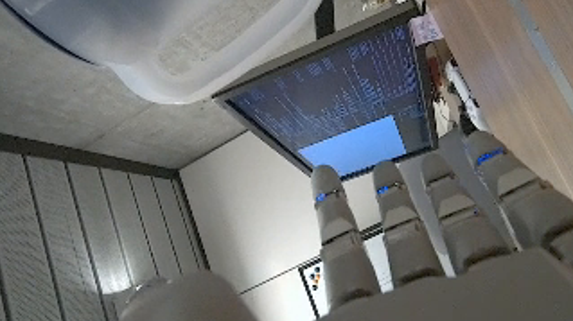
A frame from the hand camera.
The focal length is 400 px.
Give me the depth of the point at [27, 232]. Use a full sentence. The distance from the camera to the point at [27, 232] is 1.7 m.
Give me the depth of the point at [148, 234]. Use a full sentence. The distance from the camera to the point at [148, 234] is 2.2 m.
Give me the depth of the point at [72, 212]. Use a full sentence. The distance from the camera to the point at [72, 212] is 1.9 m.
Give me the depth of the point at [13, 262]. Use a full sentence. The distance from the camera to the point at [13, 262] is 1.5 m.
Give me the depth of the point at [180, 115]. Use a full sentence. The distance from the camera to the point at [180, 115] is 2.2 m.
Give me the depth of the point at [449, 26]. Use a full sentence. The distance from the camera to the point at [449, 26] is 0.5 m.
What is the depth value of the point at [108, 138]? Use a full sentence. Measured from the camera, the point at [108, 138] is 2.1 m away.
